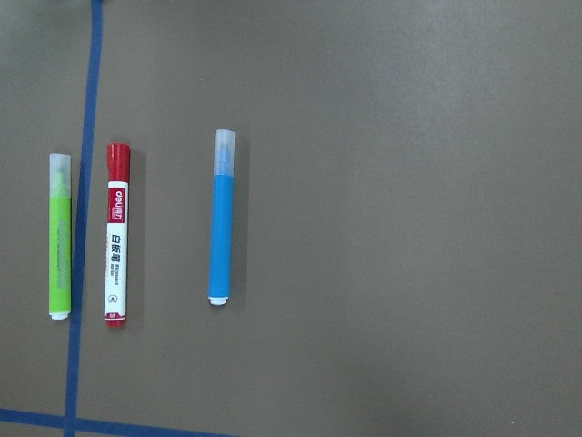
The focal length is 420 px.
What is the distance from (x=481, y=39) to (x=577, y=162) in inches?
4.47

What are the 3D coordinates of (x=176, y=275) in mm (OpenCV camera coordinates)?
(-91, 46, 333)

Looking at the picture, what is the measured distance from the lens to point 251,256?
12.82 inches

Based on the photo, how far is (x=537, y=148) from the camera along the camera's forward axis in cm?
30.3

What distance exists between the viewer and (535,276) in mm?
297

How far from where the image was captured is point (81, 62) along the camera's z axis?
35.7cm

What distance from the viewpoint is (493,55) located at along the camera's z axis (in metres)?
0.31

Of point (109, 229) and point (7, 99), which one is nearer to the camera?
point (109, 229)

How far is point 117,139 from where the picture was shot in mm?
348

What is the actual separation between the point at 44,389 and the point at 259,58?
1.051 feet

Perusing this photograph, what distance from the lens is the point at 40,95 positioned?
360 mm

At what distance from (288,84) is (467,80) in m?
0.14

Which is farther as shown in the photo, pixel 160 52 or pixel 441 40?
pixel 160 52

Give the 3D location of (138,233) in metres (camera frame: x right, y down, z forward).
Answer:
(-0.124, 0.013, 0.340)

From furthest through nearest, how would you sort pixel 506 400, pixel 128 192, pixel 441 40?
pixel 128 192
pixel 441 40
pixel 506 400

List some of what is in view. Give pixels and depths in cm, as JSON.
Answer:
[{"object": "blue pen", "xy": [221, 218], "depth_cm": 31.9}]

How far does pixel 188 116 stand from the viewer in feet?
1.12

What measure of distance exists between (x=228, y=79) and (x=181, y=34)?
5.8cm
